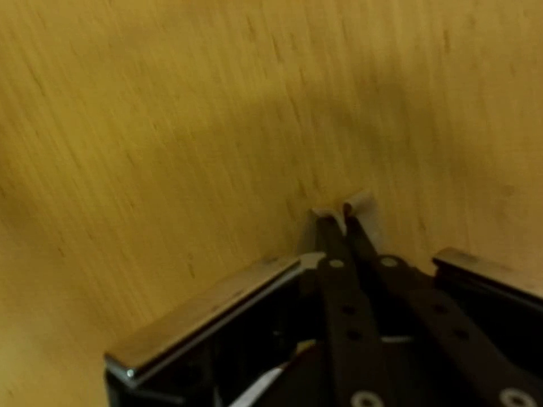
| depth at pixel (152, 348) (millimeters) | 89 |
| pixel (334, 233) depth estimate (millimeters) | 155 |
| measured depth of pixel (23, 280) (millimeters) | 242 |
| more distant of pixel (368, 241) / pixel (250, 285) | pixel (368, 241) |
| lens-to-pixel (487, 203) distance (millimeters) | 156 |
| pixel (409, 288) depth (millimeters) | 111 |
| dist pixel (152, 348) to pixel (250, 285) (millimeters) | 33 |
